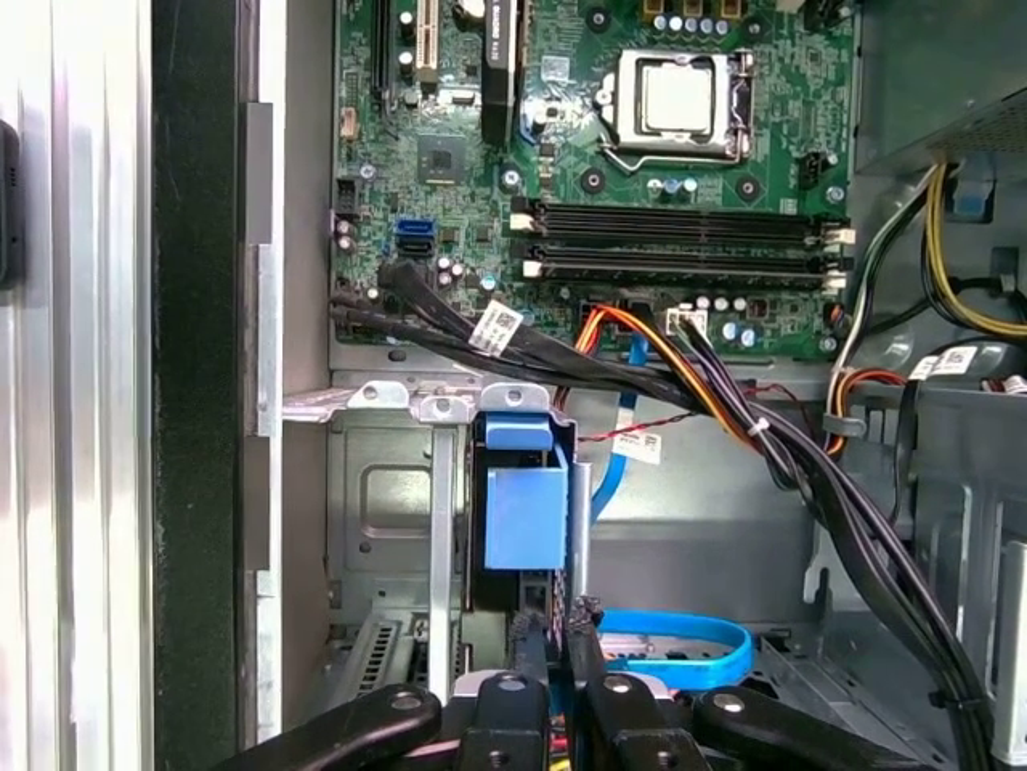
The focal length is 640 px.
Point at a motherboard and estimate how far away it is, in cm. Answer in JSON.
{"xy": [565, 156], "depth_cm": 29.6}
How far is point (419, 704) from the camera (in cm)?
10.7
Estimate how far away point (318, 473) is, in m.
0.29
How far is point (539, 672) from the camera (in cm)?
13.3
